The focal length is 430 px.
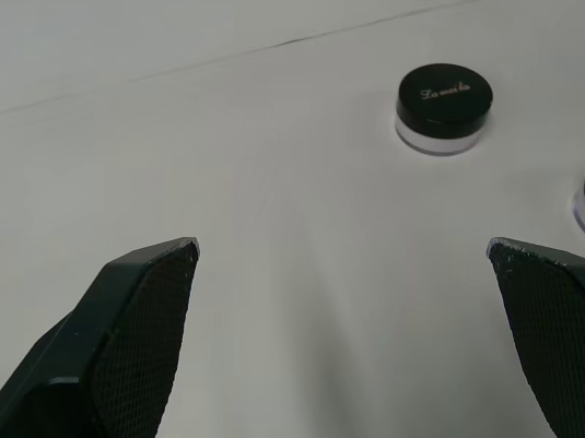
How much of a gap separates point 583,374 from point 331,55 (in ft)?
0.93

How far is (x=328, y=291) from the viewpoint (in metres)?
0.20

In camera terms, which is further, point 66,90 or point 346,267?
point 66,90

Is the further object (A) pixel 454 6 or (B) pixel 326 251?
(A) pixel 454 6

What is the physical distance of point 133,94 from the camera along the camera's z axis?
317 mm

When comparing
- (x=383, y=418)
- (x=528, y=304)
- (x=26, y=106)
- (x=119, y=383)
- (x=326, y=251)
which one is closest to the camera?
(x=119, y=383)

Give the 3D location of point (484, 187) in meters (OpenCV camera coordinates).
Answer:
(0.101, -0.017, 0.224)

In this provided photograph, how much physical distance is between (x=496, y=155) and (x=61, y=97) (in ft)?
1.00

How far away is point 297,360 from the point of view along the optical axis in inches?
7.27

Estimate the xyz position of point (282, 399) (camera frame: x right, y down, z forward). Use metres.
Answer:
(-0.004, 0.073, 0.176)

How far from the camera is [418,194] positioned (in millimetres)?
227

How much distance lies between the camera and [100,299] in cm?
6.6

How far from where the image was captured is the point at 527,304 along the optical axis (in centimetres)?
8.3

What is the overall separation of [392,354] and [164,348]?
124 mm

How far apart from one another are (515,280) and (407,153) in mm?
166

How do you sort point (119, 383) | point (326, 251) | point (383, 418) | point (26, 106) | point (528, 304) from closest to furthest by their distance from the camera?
point (119, 383) → point (528, 304) → point (383, 418) → point (326, 251) → point (26, 106)

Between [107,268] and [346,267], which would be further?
[346,267]

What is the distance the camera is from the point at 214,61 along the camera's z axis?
327 mm

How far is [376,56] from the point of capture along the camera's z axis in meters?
0.30

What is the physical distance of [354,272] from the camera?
8.06 inches

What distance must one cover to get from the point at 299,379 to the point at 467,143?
154 millimetres

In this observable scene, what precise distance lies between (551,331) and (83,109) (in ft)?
1.07

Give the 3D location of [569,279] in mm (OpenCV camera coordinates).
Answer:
(46, 10, 71)
